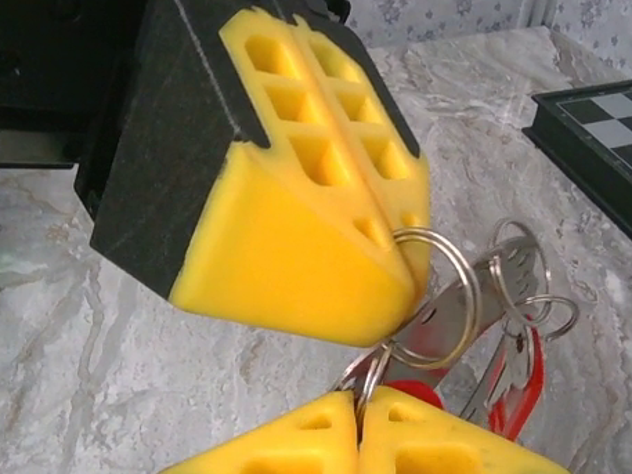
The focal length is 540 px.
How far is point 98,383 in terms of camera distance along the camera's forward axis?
349 mm

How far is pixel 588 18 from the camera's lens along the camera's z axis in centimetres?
71.6

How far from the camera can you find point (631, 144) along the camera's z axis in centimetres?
46.6

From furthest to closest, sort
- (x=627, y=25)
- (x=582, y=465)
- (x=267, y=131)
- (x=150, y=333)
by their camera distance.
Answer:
(x=627, y=25) > (x=150, y=333) > (x=582, y=465) > (x=267, y=131)

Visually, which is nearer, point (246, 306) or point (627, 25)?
point (246, 306)

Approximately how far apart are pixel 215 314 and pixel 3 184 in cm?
47.8

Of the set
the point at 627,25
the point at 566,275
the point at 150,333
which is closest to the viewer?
the point at 150,333

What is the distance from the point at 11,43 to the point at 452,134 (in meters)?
0.491

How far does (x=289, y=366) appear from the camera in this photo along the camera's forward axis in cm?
35.6

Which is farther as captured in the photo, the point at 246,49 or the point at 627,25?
the point at 627,25

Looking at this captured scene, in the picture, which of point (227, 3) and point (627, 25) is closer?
point (227, 3)

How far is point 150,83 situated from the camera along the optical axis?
0.097 m

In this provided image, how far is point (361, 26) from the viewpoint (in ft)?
2.386

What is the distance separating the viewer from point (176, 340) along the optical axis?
1.220ft

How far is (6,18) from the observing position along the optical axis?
3.91 inches

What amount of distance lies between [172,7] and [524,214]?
16.61 inches

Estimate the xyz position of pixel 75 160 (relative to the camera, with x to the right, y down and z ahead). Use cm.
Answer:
(-5.9, -1.9, 13.5)

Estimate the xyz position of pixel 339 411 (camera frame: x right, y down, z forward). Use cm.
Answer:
(0.4, 2.7, 8.4)

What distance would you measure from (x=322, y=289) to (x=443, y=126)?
0.504m

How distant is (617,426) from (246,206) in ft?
1.084

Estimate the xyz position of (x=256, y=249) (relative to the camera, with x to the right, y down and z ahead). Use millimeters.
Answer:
(-9, 2, 87)

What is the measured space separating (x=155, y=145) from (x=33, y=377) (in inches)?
12.37

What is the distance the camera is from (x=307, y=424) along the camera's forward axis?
0.265 ft
